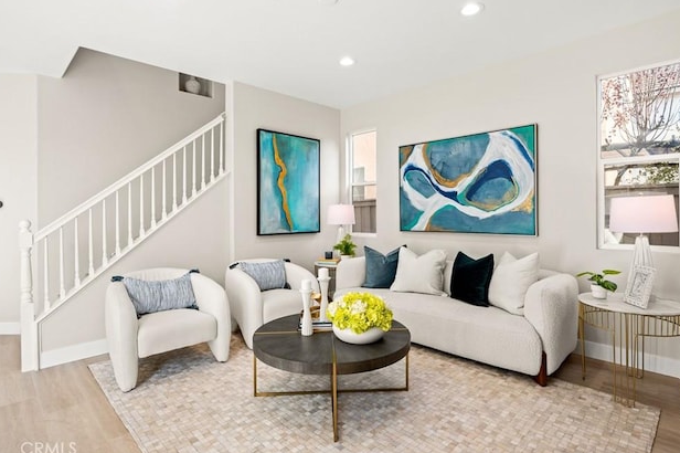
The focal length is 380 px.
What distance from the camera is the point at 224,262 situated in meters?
4.41

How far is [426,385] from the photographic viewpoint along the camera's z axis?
9.07ft

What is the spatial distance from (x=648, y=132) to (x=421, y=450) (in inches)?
117

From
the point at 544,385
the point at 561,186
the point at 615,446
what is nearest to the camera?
the point at 615,446

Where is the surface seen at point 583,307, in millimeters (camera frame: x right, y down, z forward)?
(1855, 617, 2867)

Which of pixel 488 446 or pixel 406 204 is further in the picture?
pixel 406 204

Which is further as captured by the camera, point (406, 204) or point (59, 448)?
point (406, 204)

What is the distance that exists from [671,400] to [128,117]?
5.74 metres

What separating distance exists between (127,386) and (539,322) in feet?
9.81

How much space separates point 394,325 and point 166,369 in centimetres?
191

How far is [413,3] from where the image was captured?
270 centimetres

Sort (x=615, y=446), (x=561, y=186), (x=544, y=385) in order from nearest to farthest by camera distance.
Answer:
1. (x=615, y=446)
2. (x=544, y=385)
3. (x=561, y=186)

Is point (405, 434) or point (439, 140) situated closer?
point (405, 434)

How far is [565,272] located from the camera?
3383 millimetres

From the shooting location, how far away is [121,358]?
8.88 ft

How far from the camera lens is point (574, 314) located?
3.00 meters

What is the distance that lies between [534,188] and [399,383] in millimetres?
2184

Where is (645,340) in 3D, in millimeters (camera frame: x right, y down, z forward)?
(2446, 914, 3013)

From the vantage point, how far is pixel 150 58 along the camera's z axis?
11.8ft

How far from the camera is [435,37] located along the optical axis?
126 inches

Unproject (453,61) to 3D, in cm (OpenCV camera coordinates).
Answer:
(112, -164, 373)

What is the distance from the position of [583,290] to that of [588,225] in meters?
0.57

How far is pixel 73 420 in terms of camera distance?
2.36 metres
